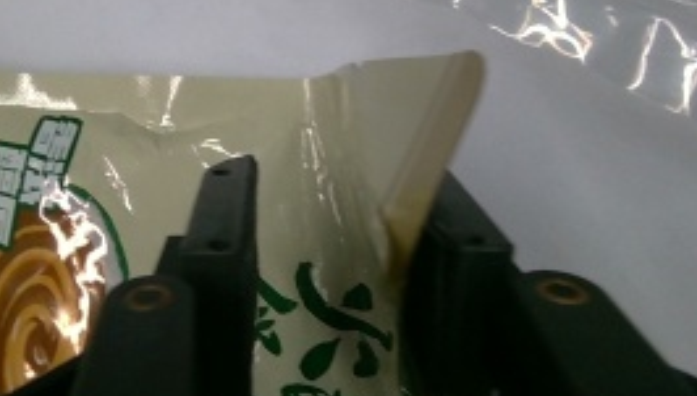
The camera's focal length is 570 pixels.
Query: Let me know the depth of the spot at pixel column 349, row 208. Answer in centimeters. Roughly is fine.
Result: 12 centimeters
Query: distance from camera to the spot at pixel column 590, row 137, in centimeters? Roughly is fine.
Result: 13 centimeters
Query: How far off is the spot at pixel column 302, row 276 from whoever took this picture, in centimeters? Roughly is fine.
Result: 13 centimeters
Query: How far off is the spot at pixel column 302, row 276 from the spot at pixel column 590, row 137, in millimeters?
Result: 69 millimeters
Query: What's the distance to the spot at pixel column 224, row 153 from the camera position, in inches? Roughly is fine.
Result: 5 inches
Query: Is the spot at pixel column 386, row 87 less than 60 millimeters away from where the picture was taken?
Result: no
